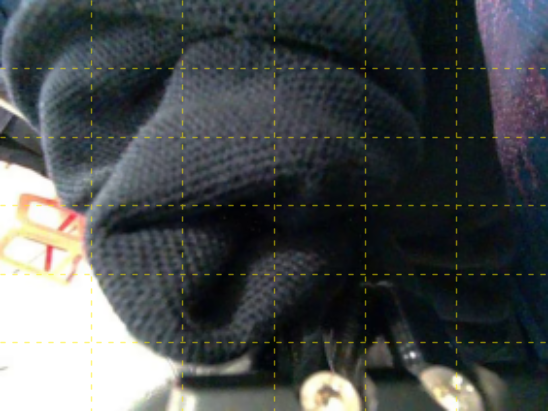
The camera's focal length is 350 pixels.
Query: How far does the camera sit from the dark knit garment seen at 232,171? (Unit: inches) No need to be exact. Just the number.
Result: 2
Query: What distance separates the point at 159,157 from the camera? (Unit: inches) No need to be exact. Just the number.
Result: 2
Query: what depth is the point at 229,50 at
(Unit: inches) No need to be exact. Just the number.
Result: 2
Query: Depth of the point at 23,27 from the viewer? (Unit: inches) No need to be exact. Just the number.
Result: 2
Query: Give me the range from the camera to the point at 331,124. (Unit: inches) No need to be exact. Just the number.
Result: 2
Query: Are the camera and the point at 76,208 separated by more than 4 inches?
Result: No.
